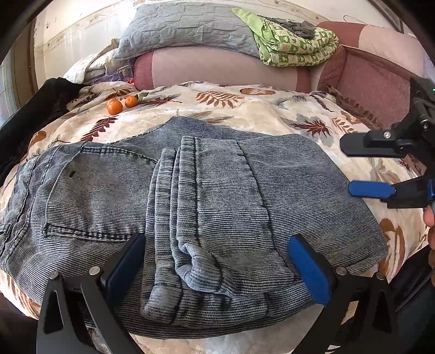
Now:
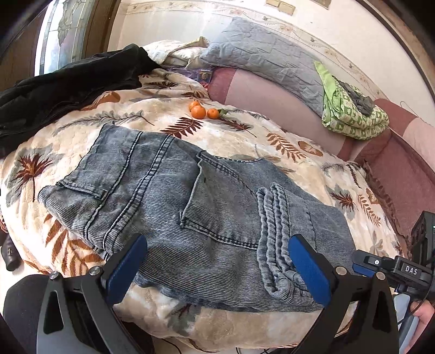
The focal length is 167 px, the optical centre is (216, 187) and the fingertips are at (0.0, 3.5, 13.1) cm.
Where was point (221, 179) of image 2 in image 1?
[105, 162]
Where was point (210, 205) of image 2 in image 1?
[70, 199]
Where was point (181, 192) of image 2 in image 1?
[44, 198]
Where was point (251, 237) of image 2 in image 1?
[135, 224]
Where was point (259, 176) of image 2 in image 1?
[167, 138]
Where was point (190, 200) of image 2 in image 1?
[47, 202]
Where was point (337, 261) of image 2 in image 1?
[320, 209]
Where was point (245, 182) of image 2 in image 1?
[141, 153]
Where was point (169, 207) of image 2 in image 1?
[38, 218]
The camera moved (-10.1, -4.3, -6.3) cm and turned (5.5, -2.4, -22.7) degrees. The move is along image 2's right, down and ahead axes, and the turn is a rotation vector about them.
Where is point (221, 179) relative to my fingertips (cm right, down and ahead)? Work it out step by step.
Same point in image 1: (105, 162)
Lens distortion: too large to triangulate
Depth by eye ≈ 21.5 cm
Right of the camera = (x − centre x) × depth / focal length = (221 − 216) × 21.5 / 167 = 0.6 cm
Down from the camera = (y − centre y) × depth / focal length = (179 − 187) × 21.5 / 167 = -1.0 cm
Offset = (right, down, depth) − fingertips = (0.6, -1.0, 21.5) − (0.0, 3.5, 13.1) = (0.6, -4.5, 8.4) cm
Would closing now pinch that exact spot? no
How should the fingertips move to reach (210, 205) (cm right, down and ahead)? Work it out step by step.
Same point in image 1: (70, 199)
Lens distortion: too large to triangulate
Depth by eye ≈ 16.4 cm
Right of the camera = (x − centre x) × depth / focal length = (210 − 216) × 16.4 / 167 = -0.6 cm
Down from the camera = (y − centre y) × depth / focal length = (205 − 187) × 16.4 / 167 = 1.8 cm
Offset = (right, down, depth) − fingertips = (-0.6, 1.8, 16.4) − (0.0, 3.5, 13.1) = (-0.6, -1.7, 3.3) cm
Would closing now pinch that exact spot? no
